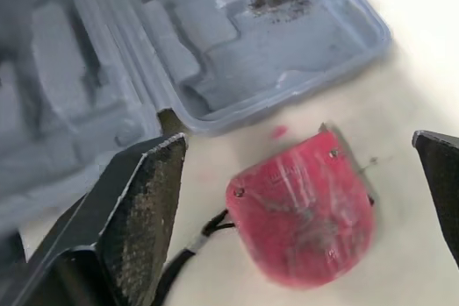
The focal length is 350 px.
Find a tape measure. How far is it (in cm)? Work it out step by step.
Position in the image: (306, 210)
Edge pixels: (273, 155), (340, 276)
Apparent size = √((340 - 273)² + (276 - 155)²) = 138 px
Real size ≈ 5.7 cm
Depth = focal length × real size / apparent size = 350 × 5.7 / 138 = 14.5 cm
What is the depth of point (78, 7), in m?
0.190
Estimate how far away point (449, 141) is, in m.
0.085
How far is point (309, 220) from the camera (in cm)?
14.8
